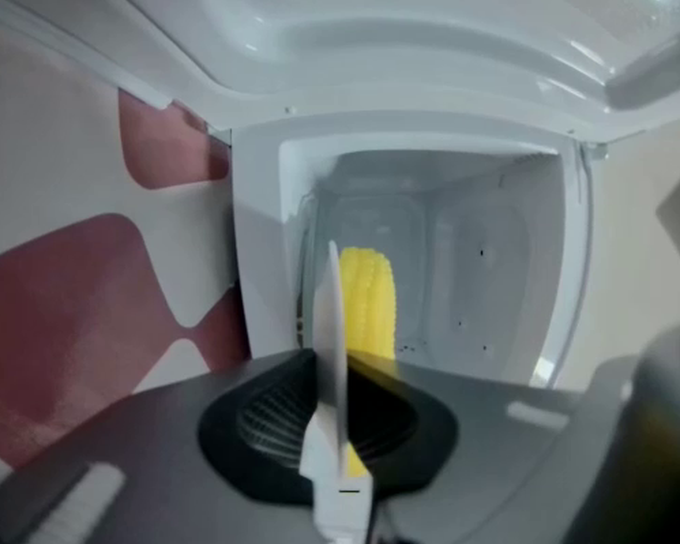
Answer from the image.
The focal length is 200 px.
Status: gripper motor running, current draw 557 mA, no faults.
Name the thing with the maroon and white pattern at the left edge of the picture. A patterned surface with rounded maroon shapes
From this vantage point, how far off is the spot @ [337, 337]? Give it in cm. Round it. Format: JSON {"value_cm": 9}
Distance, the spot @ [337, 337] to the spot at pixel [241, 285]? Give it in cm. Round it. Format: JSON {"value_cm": 6}
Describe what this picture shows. A gripper holds a yellow, corn-like object in front of an open, empty-looking white compartment that resembles a small fridge, with a maroon and white patterned surface to the left.
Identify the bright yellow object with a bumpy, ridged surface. It looks like an ear of corn, possibly a toy one.
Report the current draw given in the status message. The current draw is 557 mA.
